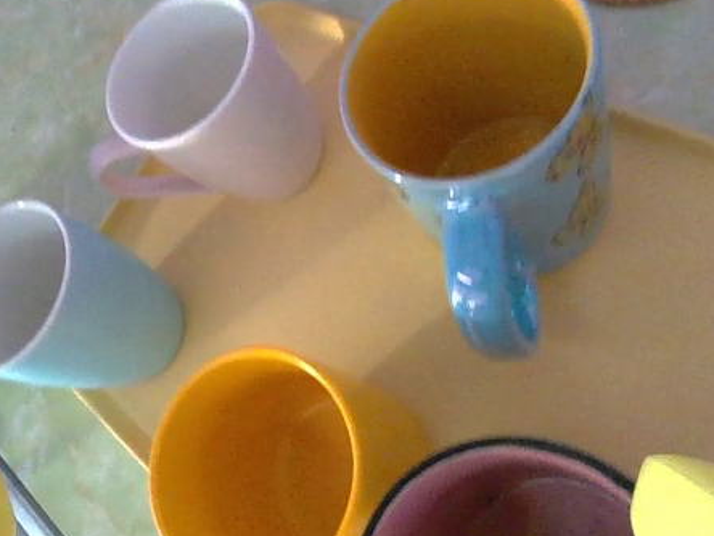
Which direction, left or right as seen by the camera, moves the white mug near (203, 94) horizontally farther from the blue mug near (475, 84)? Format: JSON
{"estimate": "left"}
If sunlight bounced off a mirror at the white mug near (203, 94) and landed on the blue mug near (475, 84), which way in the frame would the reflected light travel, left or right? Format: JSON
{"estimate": "right"}
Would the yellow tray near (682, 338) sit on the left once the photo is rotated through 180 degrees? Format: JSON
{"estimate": "yes"}
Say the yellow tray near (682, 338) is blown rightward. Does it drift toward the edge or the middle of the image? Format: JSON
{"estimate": "the edge"}
